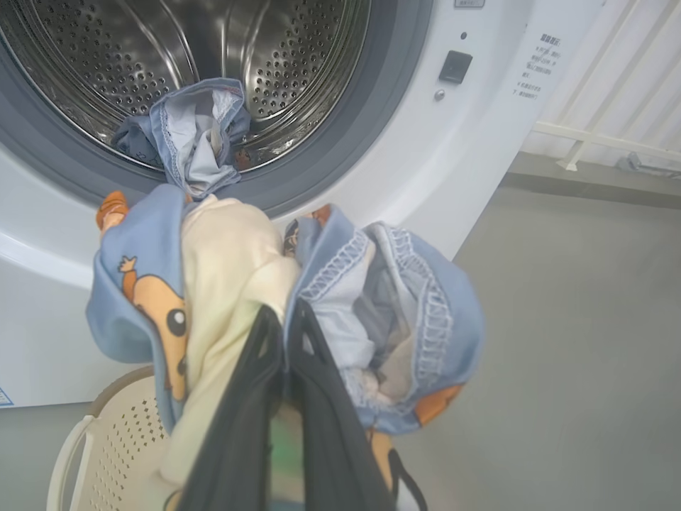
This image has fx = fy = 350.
How far away from the viewer does point (x=4, y=487) sit?
(A) 33 cm (B) 52 cm
A
From where the camera stands, is point (x=489, y=458) or point (x=25, y=253) closer?
(A) point (x=489, y=458) (B) point (x=25, y=253)
B
What's the depth of point (x=569, y=362) in this frame?
(A) 50 cm (B) 79 cm (C) 31 cm
B
